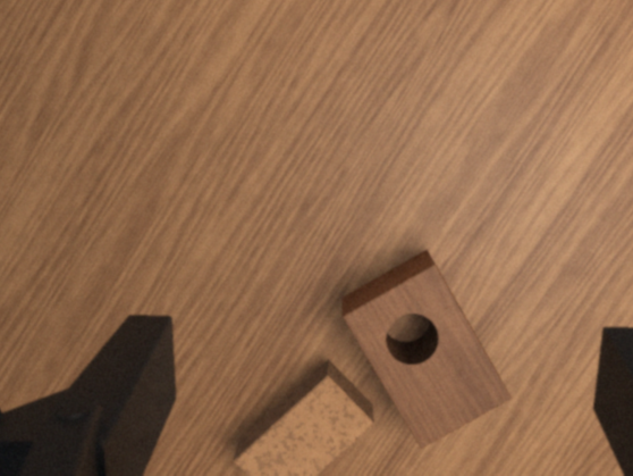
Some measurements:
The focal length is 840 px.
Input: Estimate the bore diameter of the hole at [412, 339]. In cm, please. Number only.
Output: 2.5
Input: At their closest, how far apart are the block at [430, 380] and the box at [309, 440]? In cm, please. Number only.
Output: 1.5
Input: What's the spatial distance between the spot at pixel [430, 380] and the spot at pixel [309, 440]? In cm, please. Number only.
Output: 6.8
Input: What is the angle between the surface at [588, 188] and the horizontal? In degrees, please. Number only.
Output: 0
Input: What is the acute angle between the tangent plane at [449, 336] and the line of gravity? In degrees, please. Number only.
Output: 90
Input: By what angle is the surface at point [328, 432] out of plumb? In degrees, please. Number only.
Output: 90
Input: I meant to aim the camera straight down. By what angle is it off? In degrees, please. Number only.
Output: 10
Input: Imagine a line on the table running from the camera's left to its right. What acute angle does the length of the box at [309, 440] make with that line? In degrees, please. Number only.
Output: 43
